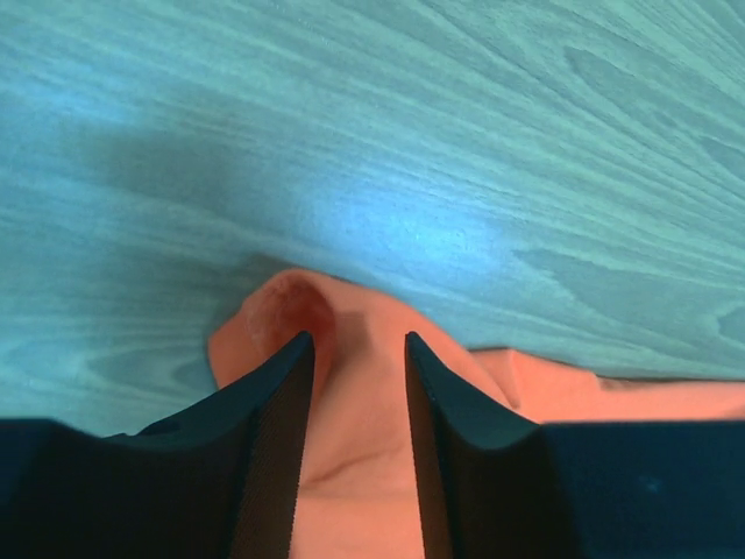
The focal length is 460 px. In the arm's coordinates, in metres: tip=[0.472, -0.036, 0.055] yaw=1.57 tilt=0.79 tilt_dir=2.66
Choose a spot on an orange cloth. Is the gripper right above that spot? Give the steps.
Orange cloth: pixel (357, 512)
Spot straight below the gripper: (331, 316)
Error right in the picture: about 0.014 m
Error up in the picture: about -0.100 m
Picture right, in the arm's axes = (cos(yaw), sin(yaw)) = (cos(1.57), sin(1.57)) = (0.001, 1.000)
Picture up, in the arm's axes = (-sin(yaw), cos(yaw)) = (-1.000, 0.001)
Move = error right * picture right + error up * picture up = 0.014 * (0.001, 1.000) + (-0.100) * (-1.000, 0.001) = (0.100, 0.014) m
New position = tip + move = (0.472, -0.036) + (0.100, 0.014) = (0.572, -0.022) m
Distance to move = sqrt(0.100^2 + 0.014^2) = 0.101 m
Lined up (within 0.02 m)? 0.101 >= 0.02, so no
